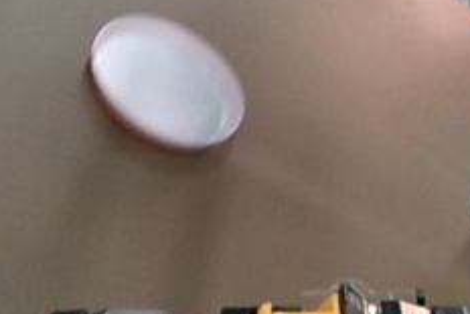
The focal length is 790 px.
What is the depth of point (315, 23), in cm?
122.7
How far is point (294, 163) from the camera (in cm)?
95.0
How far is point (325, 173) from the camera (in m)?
0.969
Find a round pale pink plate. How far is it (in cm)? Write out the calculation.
Location: (163, 77)
Edge pixels: (93, 46), (240, 119)
Size in the image = √((240 − 93)² + (119 − 46)²) = 164 px
True size ≈ 18.5 cm
Depth = focal length × true size ÷ size in the image = 790 × 18.5 ÷ 164 = 89.1 cm
